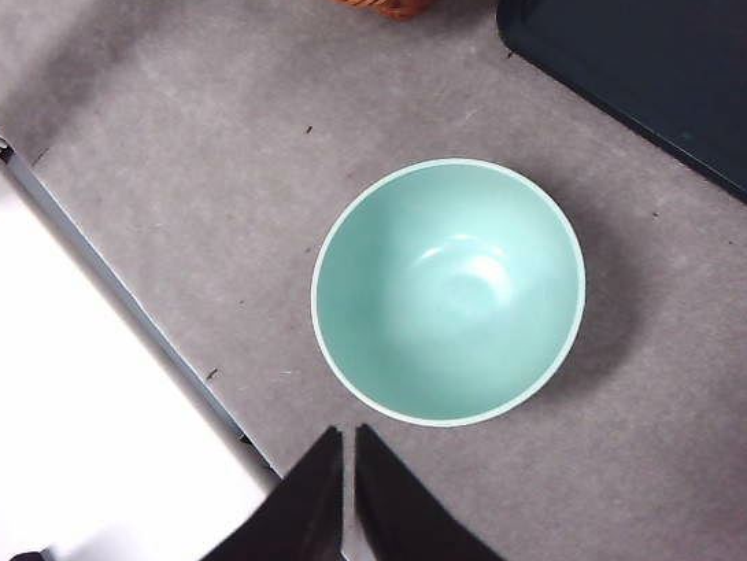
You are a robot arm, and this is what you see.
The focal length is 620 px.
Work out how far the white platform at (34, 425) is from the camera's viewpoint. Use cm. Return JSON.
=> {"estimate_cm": 39.2}
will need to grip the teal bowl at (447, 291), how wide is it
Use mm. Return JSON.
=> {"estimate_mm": 118}
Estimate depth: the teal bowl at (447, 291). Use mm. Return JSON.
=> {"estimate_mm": 321}
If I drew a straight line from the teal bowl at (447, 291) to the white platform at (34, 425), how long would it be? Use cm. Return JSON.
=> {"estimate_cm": 27.2}
